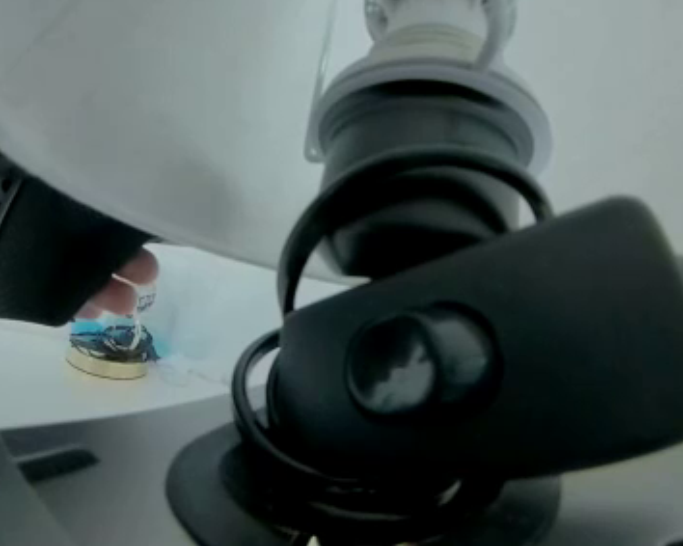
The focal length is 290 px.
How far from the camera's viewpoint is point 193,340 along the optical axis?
62.0 cm

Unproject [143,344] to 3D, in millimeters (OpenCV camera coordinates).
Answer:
(-346, 132, 467)

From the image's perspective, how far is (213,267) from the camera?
651mm

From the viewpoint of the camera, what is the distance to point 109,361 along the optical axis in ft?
1.332

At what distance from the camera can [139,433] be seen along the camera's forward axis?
0.992 ft

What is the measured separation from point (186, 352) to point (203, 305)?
0.363 feet

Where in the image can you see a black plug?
[491,359]

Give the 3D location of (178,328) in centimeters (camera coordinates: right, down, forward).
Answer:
(-38.0, 13.7, 64.6)

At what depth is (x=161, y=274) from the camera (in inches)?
24.83

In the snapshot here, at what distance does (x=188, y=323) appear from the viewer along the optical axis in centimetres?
64.0

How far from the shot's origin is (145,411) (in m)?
0.355

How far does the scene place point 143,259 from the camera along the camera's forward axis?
115mm
